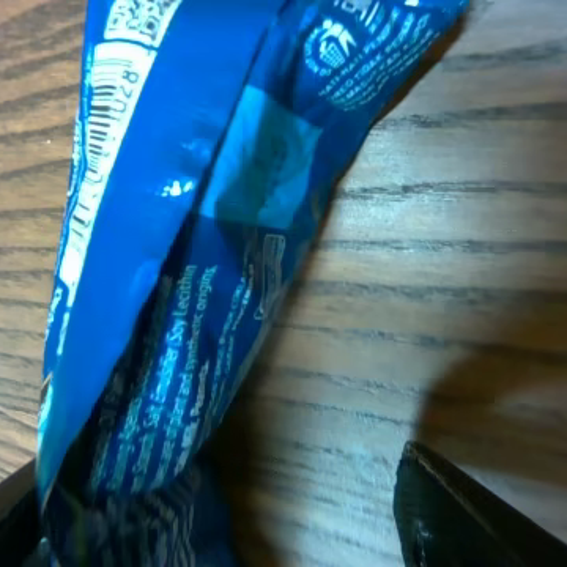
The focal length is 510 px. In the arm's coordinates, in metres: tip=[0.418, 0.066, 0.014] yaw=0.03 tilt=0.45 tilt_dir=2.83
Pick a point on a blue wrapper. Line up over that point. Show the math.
Blue wrapper: pixel (240, 87)
Where the gripper would land: (277, 415)
Error right in the image ≈ 0.005 m, after correcting for the viewing angle (in raw pixels, the point is left of the landing spot)
Error up in the image ≈ 0.066 m
Image right, in the arm's axes = (cos(yaw), sin(yaw)) = (cos(0.03), sin(0.03)) = (1.000, 0.030)
Image up, in the arm's axes = (-sin(yaw), cos(yaw)) = (-0.030, 1.000)
Move = error right × image right + error up × image up = 0.005 × (1.000, 0.030) + 0.066 × (-0.030, 1.000) = (0.003, 0.066) m
New position = tip + move = (0.418, 0.066) + (0.003, 0.066) = (0.421, 0.132) m
Length of the move = √(0.003² + 0.066²) = 0.066 m
Already lined up (within 0.02 m)? 0.066 ≥ 0.02, so no
